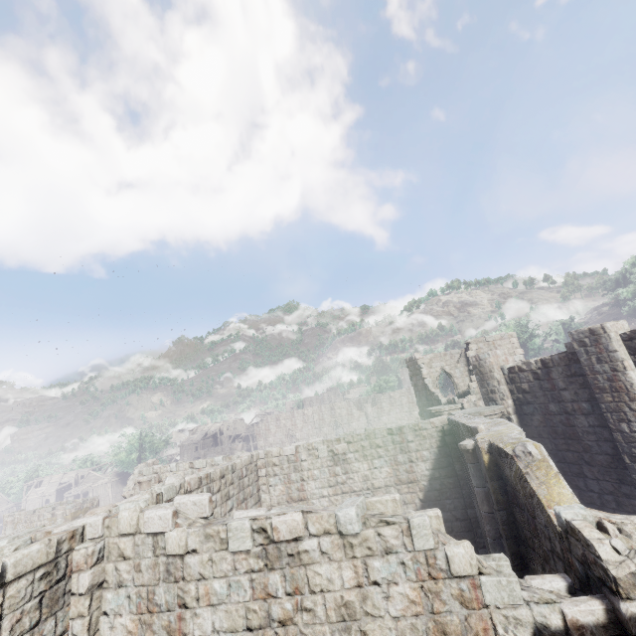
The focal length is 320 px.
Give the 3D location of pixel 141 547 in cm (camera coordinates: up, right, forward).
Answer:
(-434, -335, 603)

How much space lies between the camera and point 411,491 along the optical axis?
13.8 m

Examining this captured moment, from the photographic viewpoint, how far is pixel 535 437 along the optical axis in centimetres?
1400

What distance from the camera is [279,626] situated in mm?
5262

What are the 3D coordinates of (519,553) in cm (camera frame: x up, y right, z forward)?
(-614, 526, 830)

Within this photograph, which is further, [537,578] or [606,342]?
[606,342]

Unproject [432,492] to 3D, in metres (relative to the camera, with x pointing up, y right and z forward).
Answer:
(-7.48, 4.92, 13.64)

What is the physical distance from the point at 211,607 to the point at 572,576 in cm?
672

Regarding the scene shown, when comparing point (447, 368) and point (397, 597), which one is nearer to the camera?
point (397, 597)

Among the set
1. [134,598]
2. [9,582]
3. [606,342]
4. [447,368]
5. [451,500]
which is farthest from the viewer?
[447,368]

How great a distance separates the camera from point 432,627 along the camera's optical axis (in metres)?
4.86

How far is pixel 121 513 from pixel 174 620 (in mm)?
2093

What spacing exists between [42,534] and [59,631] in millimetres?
1871

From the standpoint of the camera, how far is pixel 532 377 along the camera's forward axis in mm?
13938

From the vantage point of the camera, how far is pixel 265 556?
18.3ft

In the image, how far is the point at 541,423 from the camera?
1371 centimetres

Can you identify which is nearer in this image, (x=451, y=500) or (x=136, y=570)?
(x=136, y=570)

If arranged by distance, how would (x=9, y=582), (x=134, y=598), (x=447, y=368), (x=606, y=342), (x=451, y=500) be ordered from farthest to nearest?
(x=447, y=368) > (x=451, y=500) > (x=606, y=342) > (x=134, y=598) > (x=9, y=582)

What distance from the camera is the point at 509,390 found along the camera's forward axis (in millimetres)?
15008

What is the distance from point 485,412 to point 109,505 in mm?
13948

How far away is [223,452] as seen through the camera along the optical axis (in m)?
56.2

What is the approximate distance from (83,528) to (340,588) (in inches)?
199

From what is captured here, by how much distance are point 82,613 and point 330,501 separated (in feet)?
34.0
